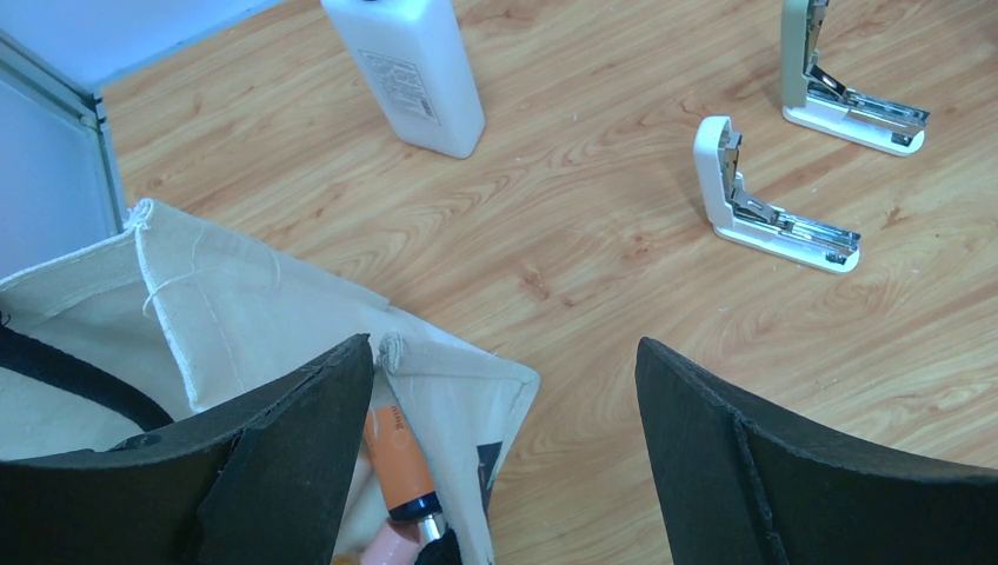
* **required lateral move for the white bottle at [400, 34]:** left
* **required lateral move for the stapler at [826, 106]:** right
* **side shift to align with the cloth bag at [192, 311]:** left: 11.4 centimeters
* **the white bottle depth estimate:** 32.2 centimeters
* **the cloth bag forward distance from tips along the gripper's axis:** 2.9 centimeters
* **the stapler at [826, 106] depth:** 40.0 centimeters
